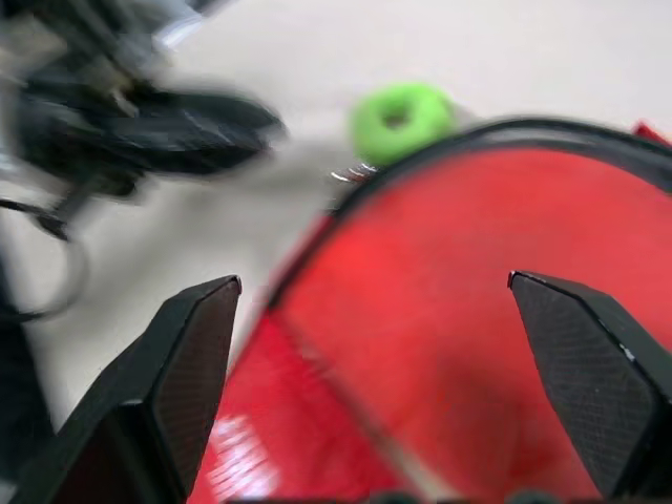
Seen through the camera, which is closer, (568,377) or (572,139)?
(568,377)

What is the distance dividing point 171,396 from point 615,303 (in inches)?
3.16

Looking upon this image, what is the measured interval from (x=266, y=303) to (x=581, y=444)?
5.93 inches

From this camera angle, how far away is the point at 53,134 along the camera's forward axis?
0.558 feet

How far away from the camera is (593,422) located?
7.3 centimetres

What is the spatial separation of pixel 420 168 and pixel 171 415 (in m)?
0.172

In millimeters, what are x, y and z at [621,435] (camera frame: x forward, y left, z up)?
(66, -47, -30)

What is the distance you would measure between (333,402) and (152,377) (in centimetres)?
12.1

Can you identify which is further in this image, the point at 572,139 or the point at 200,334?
the point at 572,139

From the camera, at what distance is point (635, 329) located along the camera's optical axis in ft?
0.229

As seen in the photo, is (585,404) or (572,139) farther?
(572,139)

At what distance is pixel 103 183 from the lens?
0.186 m

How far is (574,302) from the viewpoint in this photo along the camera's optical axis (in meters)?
0.079

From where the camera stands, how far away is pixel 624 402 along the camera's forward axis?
0.213 feet

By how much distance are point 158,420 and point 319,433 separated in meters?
0.121

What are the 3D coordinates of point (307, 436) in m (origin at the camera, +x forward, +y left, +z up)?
(0.170, 0.010, -0.076)

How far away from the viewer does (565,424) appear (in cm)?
8.1

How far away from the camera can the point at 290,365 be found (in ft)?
0.606

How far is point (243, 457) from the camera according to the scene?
172mm

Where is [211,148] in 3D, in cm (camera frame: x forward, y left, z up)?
(16.9, 4.9, 4.2)

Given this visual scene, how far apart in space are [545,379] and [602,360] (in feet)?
0.071
